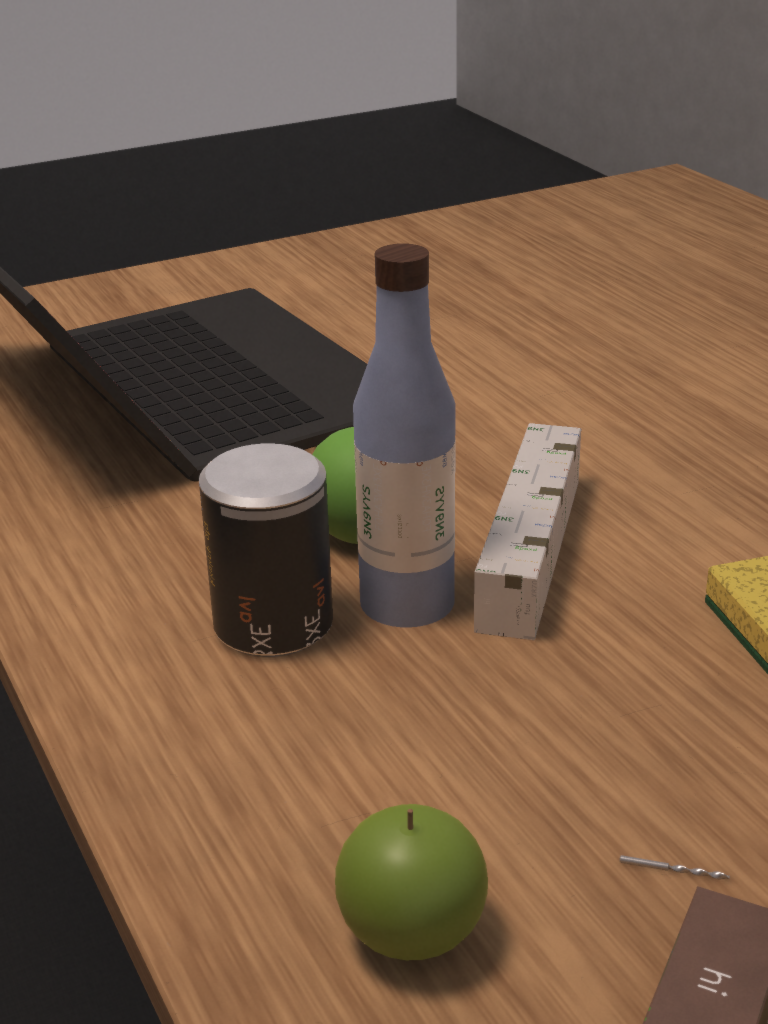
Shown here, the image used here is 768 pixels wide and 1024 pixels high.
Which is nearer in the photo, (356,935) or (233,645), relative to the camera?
(356,935)

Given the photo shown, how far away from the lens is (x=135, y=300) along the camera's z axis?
4.425 ft

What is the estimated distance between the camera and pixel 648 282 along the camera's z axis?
4.464 ft

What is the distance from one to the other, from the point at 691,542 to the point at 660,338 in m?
0.344

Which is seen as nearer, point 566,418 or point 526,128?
point 566,418

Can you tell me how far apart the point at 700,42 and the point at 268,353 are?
128.63 inches

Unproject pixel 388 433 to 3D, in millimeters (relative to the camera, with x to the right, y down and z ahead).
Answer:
(3, -45, 805)

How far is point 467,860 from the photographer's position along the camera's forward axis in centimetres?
62.3

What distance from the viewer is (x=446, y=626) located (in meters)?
0.871

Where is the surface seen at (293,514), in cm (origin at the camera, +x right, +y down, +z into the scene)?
(-5.1, 0.1, 79.9)

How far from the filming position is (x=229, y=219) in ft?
14.304

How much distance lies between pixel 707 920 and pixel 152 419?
636 millimetres

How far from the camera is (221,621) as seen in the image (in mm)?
846

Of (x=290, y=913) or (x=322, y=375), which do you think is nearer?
(x=290, y=913)

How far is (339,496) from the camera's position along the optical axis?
2.995 ft

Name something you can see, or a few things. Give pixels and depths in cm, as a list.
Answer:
- bottle [404,454]: 81.0 cm

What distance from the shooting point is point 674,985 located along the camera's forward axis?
58.0 cm

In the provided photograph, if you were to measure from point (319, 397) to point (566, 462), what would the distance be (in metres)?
0.253
